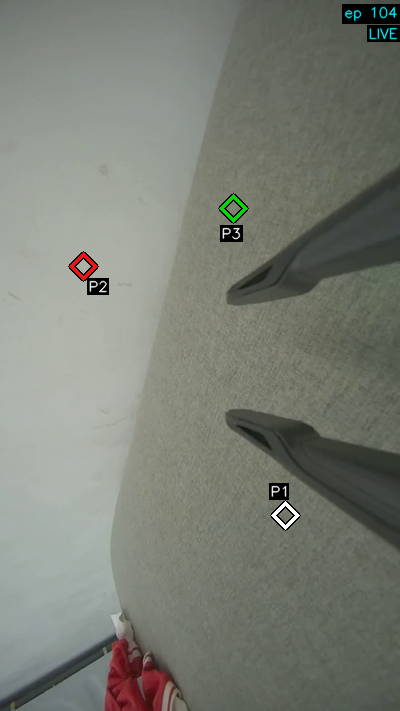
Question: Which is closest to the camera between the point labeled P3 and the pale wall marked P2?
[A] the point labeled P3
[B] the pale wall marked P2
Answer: A

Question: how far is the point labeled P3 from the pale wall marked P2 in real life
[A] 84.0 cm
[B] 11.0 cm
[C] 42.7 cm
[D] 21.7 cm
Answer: D

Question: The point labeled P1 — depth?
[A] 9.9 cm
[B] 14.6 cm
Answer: B

